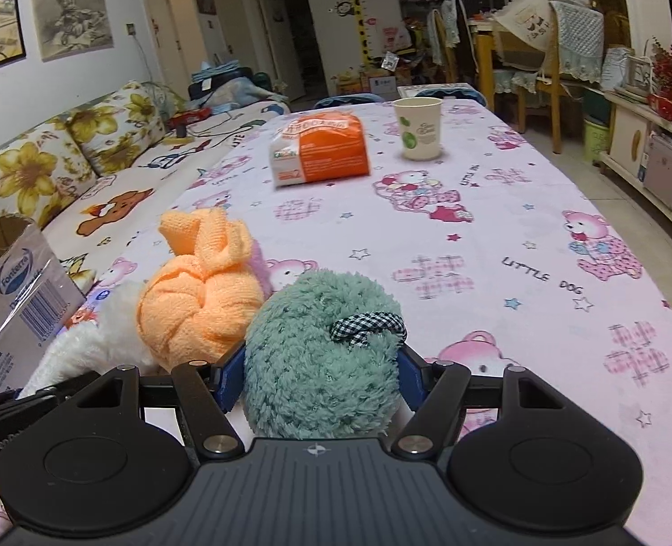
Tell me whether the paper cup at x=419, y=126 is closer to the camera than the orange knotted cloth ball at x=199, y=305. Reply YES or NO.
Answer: NO
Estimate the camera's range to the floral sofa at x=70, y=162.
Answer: 78.8 centimetres
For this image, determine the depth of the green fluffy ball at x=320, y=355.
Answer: 10.5 centimetres
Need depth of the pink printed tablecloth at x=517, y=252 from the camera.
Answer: 22.2 centimetres
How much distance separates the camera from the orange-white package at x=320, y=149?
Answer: 34.9 centimetres
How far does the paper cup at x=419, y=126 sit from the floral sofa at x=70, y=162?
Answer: 107.6 centimetres
